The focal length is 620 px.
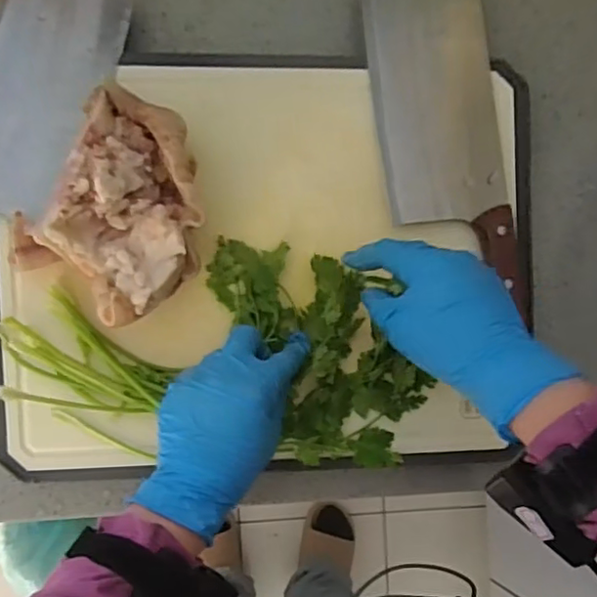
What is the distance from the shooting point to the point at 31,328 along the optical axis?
1.479ft

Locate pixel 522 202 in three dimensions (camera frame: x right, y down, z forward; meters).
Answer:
(0.176, -0.068, 0.517)

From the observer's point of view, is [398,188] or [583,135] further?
[583,135]

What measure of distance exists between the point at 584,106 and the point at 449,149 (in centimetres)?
13.7

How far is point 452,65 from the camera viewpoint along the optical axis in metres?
0.522

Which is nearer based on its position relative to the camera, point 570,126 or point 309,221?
point 309,221

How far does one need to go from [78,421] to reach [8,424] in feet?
0.169

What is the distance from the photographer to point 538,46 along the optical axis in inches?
21.83

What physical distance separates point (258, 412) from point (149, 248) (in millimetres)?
133

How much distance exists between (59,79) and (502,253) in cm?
34.9

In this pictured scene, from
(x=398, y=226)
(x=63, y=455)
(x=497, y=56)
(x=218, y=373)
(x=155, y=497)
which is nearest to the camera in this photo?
(x=155, y=497)

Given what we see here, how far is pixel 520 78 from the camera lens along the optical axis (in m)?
0.529

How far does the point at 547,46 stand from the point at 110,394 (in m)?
0.444

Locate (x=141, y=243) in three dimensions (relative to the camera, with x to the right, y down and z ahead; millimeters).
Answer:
(-105, -31, 426)

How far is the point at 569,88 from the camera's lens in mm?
559

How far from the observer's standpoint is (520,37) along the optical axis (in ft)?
1.816

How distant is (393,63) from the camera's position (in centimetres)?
51.6

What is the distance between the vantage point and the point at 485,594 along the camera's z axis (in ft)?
3.644

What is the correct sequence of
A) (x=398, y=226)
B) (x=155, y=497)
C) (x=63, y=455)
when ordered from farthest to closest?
(x=398, y=226), (x=63, y=455), (x=155, y=497)

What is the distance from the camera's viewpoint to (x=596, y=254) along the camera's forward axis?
0.538 metres

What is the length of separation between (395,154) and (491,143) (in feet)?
0.257

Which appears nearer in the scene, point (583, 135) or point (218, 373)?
point (218, 373)

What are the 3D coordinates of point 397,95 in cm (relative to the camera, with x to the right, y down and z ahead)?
(7.4, -14.5, 51.2)
